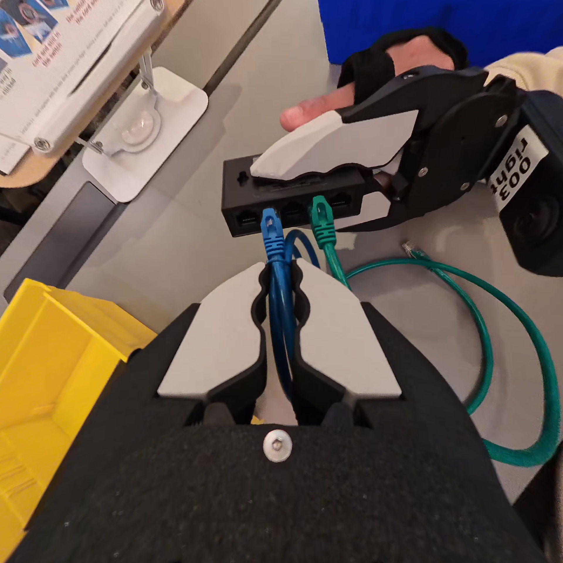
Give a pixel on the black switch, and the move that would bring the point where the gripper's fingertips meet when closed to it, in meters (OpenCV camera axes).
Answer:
(292,201), offset (0.008, -0.036, -0.008)

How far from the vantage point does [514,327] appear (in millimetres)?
225

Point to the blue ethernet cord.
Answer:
(281, 320)

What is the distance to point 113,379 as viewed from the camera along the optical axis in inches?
9.51

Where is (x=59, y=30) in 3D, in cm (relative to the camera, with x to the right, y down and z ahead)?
(-21.6, -24.5, 23.0)

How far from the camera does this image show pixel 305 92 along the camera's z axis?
33.6cm

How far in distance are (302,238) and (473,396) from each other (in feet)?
0.733

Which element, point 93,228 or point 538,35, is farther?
point 93,228

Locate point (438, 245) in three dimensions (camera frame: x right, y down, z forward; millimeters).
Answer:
(170, -39, 255)

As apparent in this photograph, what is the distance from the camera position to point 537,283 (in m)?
0.227

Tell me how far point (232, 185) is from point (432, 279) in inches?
8.92

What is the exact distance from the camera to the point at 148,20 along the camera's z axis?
0.808 feet

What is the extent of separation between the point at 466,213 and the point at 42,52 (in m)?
0.457

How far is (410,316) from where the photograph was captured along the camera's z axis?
0.250 meters

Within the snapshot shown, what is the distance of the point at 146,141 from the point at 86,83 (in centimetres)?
14.9

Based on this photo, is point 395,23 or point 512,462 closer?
point 512,462

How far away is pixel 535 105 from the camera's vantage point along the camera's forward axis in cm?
13.0

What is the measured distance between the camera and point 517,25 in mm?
212

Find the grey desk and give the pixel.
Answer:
(170,249)

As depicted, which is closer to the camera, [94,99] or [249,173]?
[249,173]
